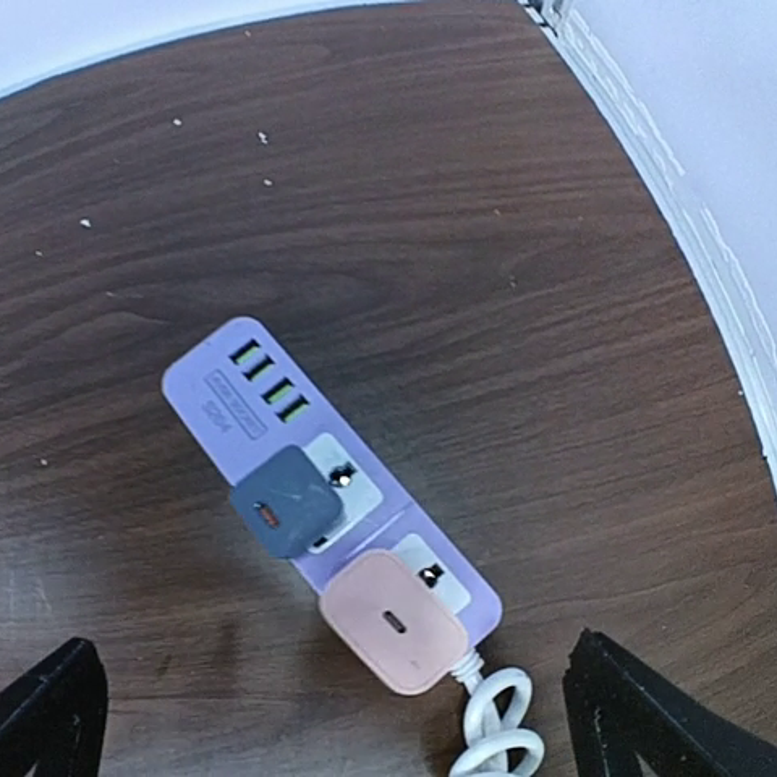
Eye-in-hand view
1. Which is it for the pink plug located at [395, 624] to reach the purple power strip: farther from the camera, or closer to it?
farther
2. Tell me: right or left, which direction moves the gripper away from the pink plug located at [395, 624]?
left
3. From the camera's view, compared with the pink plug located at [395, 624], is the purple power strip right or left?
left
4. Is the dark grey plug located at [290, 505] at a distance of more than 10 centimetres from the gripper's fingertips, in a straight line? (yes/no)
no
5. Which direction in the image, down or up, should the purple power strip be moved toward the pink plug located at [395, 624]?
down
